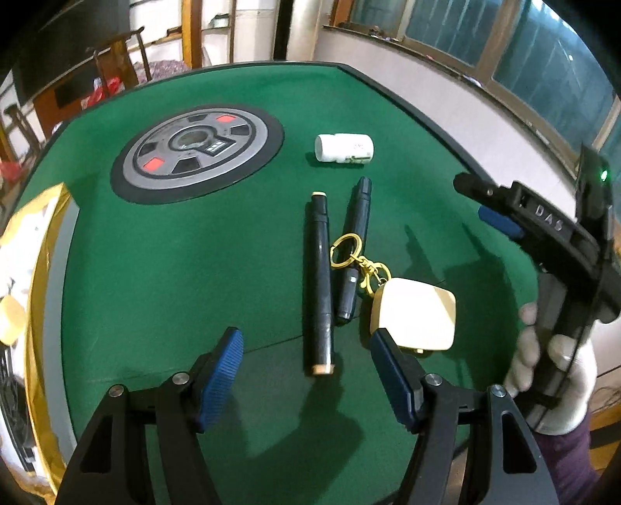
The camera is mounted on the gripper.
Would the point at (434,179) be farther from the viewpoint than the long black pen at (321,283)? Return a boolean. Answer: True
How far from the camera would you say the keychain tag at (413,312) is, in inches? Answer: The camera is 5.8 inches from the keychain tag at (413,312).
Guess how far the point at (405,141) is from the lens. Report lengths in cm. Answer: The camera is 31.0 centimeters from the point at (405,141).
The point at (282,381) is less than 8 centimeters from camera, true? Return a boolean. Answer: False
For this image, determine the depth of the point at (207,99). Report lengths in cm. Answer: Looks like 31.8 centimeters.
